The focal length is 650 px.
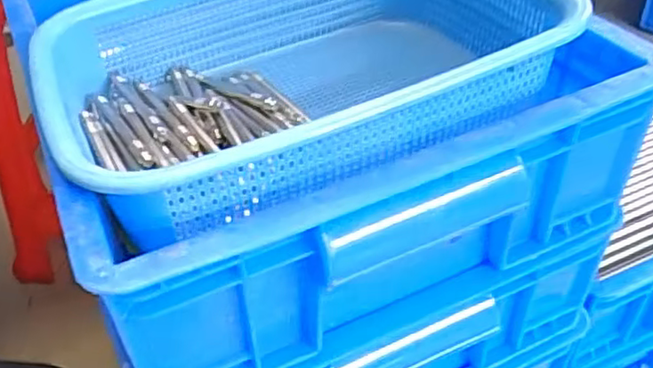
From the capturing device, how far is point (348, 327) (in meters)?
0.35

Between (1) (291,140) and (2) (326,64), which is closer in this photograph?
(1) (291,140)

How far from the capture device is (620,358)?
0.58 metres

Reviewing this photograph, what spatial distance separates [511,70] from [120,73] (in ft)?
0.80

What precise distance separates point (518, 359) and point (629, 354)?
0.587 feet

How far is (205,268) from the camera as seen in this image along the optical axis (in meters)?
0.26

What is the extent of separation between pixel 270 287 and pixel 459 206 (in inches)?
3.84

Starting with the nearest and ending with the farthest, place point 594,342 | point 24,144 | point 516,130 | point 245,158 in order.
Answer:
1. point 245,158
2. point 516,130
3. point 594,342
4. point 24,144

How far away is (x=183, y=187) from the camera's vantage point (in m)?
0.28

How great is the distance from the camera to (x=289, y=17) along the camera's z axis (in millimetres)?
466

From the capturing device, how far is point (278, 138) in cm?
27.5

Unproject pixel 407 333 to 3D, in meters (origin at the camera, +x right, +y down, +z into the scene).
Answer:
(0.045, 0.083, 0.373)

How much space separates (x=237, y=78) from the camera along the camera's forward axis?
428mm

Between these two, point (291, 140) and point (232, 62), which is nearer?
point (291, 140)

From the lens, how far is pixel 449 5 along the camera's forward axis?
461mm

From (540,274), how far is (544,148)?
9.9 centimetres

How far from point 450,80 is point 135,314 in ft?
0.57

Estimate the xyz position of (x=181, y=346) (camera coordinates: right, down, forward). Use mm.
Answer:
(-67, 75, 297)

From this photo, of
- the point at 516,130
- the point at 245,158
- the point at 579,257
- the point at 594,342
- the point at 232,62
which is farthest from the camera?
the point at 594,342

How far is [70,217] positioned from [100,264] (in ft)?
0.11

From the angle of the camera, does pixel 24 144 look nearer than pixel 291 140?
No

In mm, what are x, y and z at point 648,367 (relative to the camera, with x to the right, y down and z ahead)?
(280, 160, 608)

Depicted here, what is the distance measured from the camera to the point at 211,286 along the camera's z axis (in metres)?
0.27
